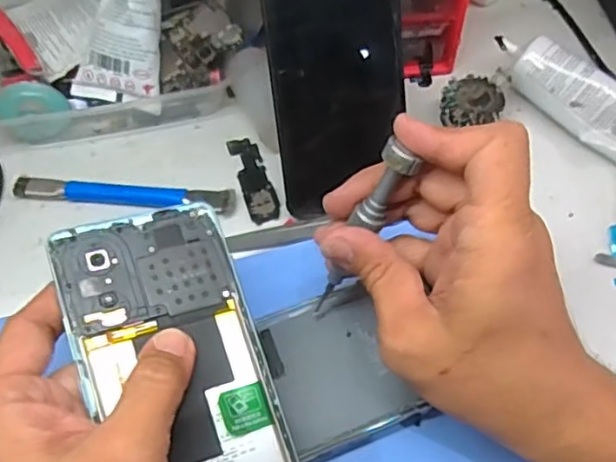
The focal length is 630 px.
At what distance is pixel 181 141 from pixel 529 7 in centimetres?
29.3

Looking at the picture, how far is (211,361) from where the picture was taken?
27.7 cm

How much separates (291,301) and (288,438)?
0.328 feet

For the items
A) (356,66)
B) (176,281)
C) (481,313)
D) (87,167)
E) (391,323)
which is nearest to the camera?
(481,313)

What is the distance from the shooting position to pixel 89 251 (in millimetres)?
285

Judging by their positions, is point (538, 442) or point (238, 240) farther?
point (238, 240)

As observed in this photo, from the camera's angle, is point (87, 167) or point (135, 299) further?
point (87, 167)

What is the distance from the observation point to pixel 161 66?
1.428ft

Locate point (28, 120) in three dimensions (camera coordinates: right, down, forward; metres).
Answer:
(-0.178, -0.070, 0.420)

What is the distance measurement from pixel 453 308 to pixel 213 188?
0.706 feet

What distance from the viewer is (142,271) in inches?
11.28

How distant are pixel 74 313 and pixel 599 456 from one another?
0.224m

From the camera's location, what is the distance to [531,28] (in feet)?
1.599

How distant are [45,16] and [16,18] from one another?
18 mm

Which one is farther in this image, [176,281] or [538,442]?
[176,281]

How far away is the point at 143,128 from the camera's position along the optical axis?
1.465ft

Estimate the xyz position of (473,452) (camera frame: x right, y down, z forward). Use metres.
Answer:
(0.083, 0.111, 0.305)

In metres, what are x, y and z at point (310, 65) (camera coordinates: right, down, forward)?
(0.002, -0.095, 0.371)

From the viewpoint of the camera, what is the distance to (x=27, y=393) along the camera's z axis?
9.33 inches

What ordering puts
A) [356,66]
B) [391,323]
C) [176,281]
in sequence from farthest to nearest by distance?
1. [356,66]
2. [176,281]
3. [391,323]

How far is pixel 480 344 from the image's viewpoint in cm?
23.8

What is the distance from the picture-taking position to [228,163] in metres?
0.424

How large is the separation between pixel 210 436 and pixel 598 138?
0.311m
